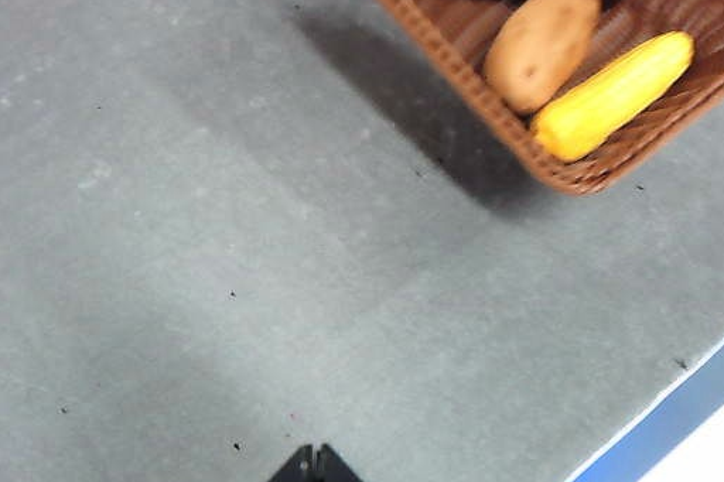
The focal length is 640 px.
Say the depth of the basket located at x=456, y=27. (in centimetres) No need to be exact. Roughly 56cm from the viewpoint.
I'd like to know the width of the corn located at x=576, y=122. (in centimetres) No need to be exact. About 4cm, judging by the image.
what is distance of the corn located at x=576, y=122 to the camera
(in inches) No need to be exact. I'd say 17in.
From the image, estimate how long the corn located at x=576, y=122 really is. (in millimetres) About 129mm.
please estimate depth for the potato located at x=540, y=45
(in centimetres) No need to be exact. Roughly 45cm.
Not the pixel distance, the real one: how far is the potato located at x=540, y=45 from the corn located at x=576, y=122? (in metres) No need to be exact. Just about 0.07m.
